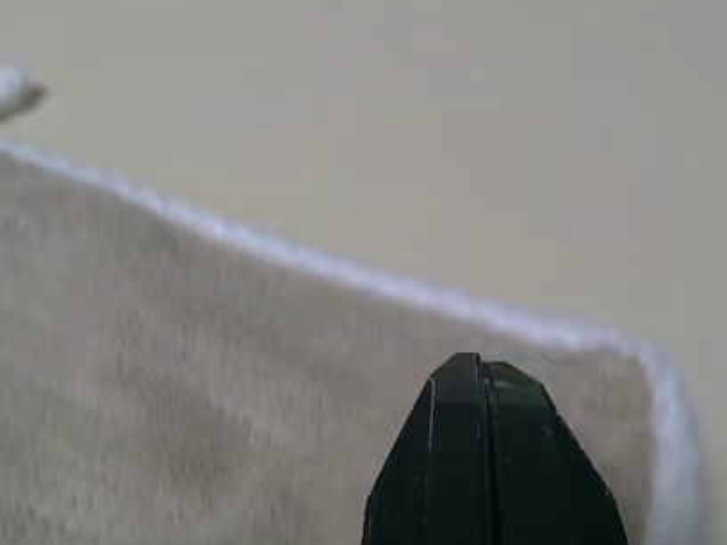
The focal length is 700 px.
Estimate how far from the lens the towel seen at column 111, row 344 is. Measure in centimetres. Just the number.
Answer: 17.3
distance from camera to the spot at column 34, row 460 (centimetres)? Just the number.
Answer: 15.8
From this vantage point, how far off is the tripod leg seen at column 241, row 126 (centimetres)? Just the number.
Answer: Not in frame
